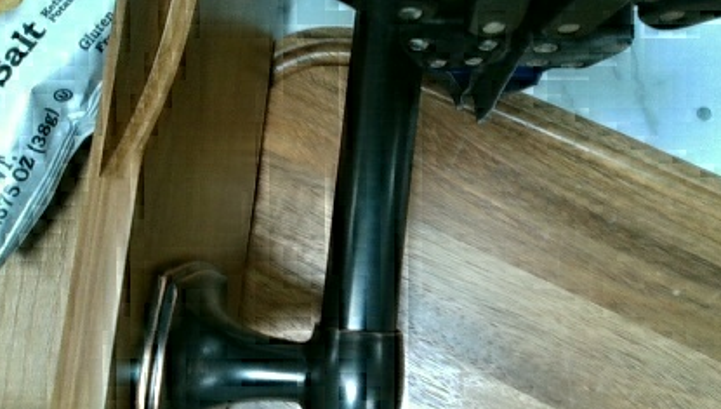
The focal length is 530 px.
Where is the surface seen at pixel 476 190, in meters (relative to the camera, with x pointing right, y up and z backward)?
(0.046, 0.006, -0.213)

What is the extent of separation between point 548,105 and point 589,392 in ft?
0.365

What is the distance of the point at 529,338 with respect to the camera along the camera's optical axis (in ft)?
0.677

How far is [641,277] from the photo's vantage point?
0.205 metres

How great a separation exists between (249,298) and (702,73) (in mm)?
206

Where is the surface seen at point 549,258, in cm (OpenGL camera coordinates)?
(7.4, -2.1, -20.8)

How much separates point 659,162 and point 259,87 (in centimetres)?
15.8

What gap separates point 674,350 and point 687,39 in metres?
0.126

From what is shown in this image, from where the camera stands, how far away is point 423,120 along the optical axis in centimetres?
21.7

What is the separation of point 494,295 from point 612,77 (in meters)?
0.102

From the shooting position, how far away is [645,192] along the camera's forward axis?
0.208 metres

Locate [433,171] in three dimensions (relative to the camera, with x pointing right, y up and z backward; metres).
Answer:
(0.029, 0.013, -0.215)

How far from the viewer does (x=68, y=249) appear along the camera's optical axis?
0.735 ft

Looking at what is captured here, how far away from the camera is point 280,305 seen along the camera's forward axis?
0.707ft

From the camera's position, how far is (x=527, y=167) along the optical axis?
212mm

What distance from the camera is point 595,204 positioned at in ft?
0.685

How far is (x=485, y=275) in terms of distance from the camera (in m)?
0.210
